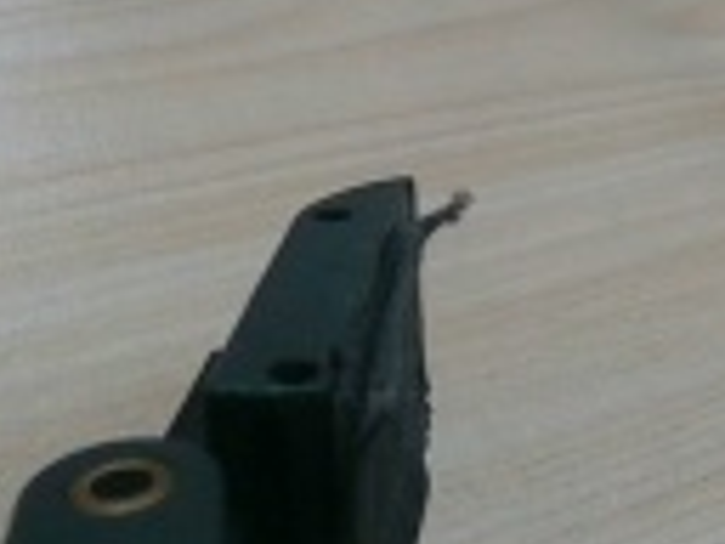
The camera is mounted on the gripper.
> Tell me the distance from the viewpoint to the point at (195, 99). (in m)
0.202 meters
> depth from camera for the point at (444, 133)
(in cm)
20.4 centimeters
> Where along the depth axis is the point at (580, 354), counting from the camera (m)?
0.173 meters
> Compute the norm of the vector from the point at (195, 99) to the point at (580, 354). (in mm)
75 millimeters
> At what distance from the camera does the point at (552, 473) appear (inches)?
6.2 inches
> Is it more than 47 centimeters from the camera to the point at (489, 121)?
no
